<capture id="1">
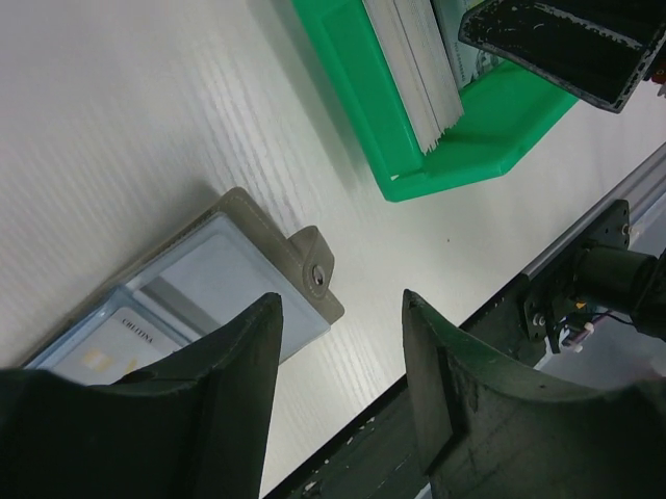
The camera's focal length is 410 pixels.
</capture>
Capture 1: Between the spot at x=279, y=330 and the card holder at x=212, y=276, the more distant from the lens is the card holder at x=212, y=276.
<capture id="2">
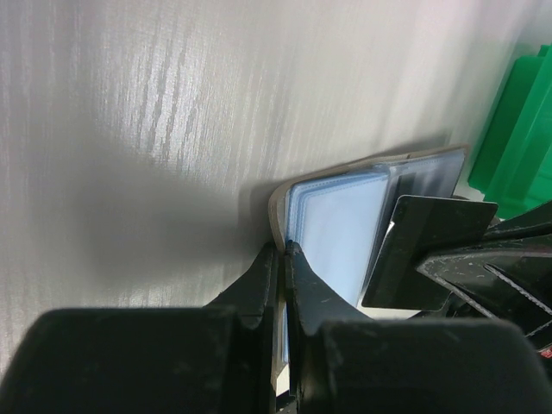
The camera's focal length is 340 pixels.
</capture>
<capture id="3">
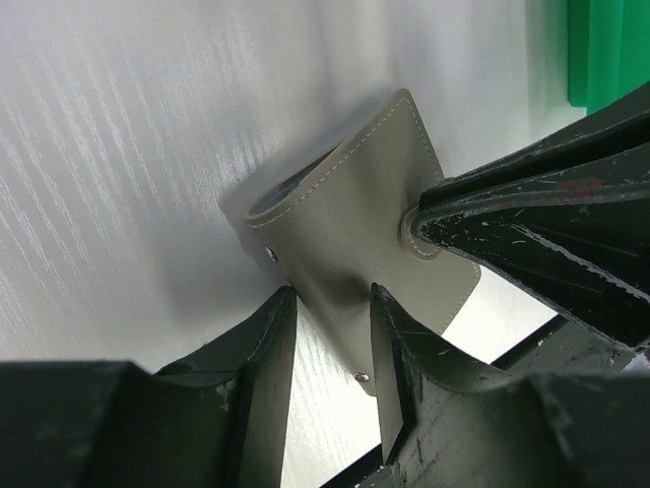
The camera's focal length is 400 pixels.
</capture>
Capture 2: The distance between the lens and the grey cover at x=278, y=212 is 5.2 in.
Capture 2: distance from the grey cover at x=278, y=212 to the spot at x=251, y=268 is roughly 1.2 in
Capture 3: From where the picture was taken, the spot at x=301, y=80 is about 5.2 in away.
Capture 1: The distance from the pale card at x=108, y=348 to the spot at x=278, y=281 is 3.3 in.
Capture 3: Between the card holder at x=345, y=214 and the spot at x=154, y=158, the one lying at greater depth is the card holder at x=345, y=214.
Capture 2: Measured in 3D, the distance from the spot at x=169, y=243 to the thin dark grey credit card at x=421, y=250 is 5.6 in.
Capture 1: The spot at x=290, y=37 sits 8.3 in from the camera.
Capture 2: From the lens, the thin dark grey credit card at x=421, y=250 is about 7.5 in away.
